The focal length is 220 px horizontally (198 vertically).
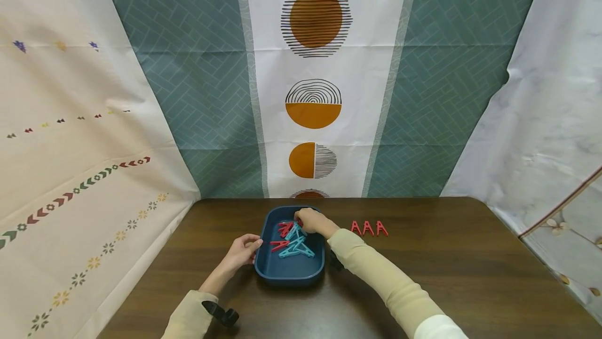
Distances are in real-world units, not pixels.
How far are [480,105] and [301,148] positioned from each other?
49.5cm

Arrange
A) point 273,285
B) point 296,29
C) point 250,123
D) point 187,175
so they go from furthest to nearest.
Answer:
1. point 187,175
2. point 250,123
3. point 273,285
4. point 296,29

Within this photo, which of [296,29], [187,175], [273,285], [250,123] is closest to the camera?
[296,29]

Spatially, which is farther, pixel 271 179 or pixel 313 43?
pixel 271 179

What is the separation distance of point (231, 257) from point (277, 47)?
0.523 m

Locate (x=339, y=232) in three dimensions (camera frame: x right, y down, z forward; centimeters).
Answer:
(7.7, 15.0, 48.2)

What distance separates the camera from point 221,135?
2.040 feet

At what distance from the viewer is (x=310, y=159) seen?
68.8 centimetres

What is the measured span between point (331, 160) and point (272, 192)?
0.254 m

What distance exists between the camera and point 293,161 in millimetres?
699

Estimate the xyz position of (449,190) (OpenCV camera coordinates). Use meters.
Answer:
(0.481, 0.074, 0.733)

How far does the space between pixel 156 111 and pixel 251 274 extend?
509 millimetres

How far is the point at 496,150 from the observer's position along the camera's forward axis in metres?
0.644

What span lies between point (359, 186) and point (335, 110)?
1.010 feet

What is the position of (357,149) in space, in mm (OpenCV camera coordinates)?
(161, -68, 664)

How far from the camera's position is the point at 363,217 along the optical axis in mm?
720

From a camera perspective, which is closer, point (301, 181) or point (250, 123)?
point (250, 123)

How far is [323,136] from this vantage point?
647 mm

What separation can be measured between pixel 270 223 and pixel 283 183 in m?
0.166

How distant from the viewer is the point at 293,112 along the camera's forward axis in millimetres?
620

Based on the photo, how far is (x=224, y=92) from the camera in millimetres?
560

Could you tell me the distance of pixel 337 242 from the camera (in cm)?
46.7

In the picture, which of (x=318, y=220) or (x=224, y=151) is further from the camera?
(x=224, y=151)
